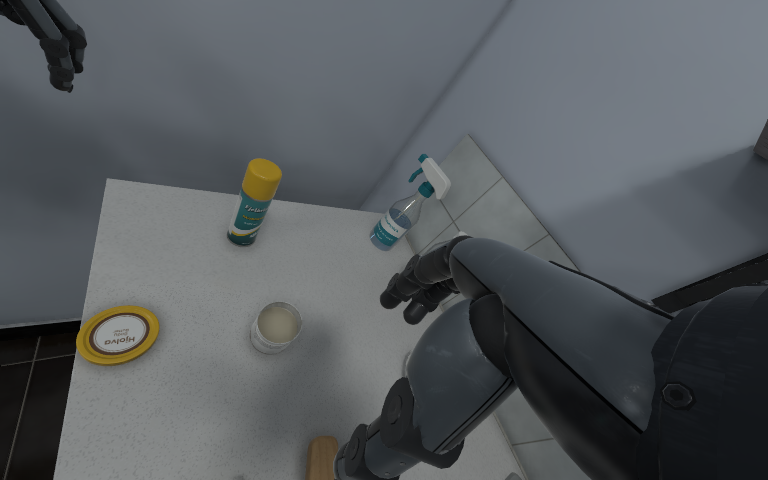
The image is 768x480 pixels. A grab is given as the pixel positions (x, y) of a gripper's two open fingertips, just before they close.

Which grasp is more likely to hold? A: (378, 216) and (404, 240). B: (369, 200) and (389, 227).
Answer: A

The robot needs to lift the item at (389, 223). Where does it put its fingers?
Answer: [[380, 214], [402, 241]]

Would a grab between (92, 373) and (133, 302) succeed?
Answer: Yes

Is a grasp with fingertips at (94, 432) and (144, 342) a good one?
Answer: No

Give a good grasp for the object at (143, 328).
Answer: [[63, 350], [169, 323]]

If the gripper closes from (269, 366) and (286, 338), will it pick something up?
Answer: Yes

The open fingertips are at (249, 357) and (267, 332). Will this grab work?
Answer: Yes

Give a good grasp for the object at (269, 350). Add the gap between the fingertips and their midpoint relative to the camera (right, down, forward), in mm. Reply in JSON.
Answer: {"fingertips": [[238, 327], [284, 362]], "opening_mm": 81, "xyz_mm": [-173, 149, 382]}

